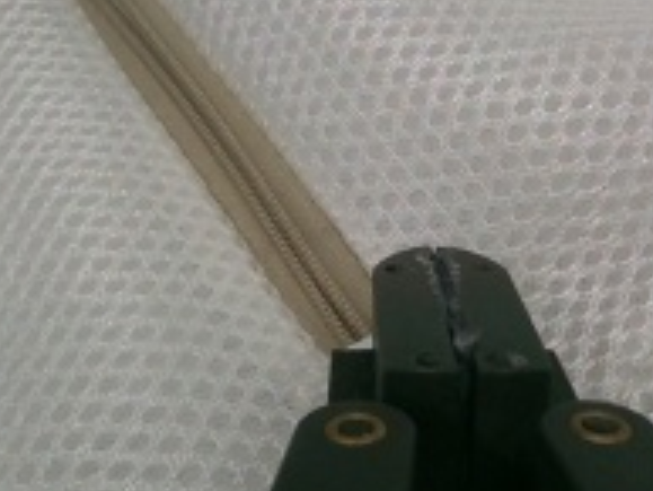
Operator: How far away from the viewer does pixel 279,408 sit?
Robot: It's 94 mm away.
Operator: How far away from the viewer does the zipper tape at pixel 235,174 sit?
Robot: It's 123 mm away.
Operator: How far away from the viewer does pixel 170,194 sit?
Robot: It's 122 mm away.
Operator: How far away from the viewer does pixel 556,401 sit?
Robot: It's 75 mm away.
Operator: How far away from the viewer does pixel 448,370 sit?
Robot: It's 73 mm away.
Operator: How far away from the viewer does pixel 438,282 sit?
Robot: It's 91 mm away.
